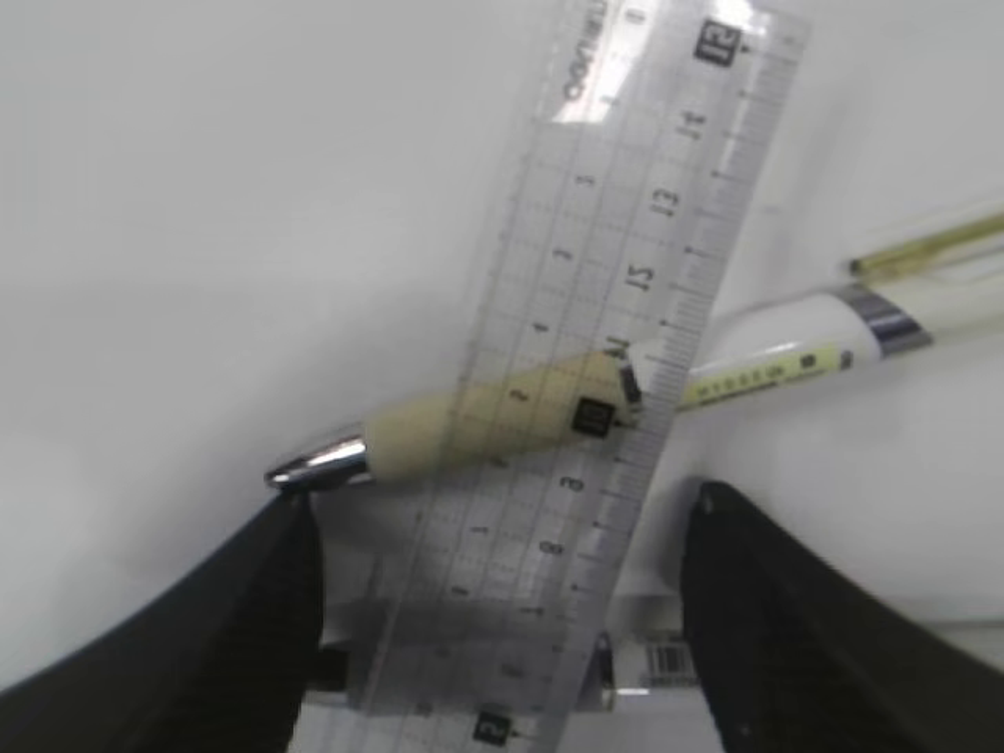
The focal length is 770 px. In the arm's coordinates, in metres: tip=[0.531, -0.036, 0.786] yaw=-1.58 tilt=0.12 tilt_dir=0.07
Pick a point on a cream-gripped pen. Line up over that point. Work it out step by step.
Cream-gripped pen: at (471, 429)
Going straight down, the gripper lands at: (497, 508)
Offset right in the image ~ -0.003 m
Offset up in the image ~ 0.018 m
Image right, in the arm's axes = (cos(yaw), sin(yaw)) = (cos(-1.58), sin(-1.58)) = (-0.009, -1.000)
Image up, in the arm's axes = (-sin(yaw), cos(yaw)) = (1.000, -0.009)
Move = offset right * image right + offset up * image up = -0.003 * (-0.009, -1.000) + 0.018 * (1.000, -0.009) = (0.018, 0.003) m
Target = tip + move = (0.531, -0.036) + (0.018, 0.003) = (0.549, -0.033) m
Length of the move = sqrt(0.018**2 + 0.003**2) = 0.018 m
Lined up before moving (within 0.02 m)? 0.018 < 0.02, so yes
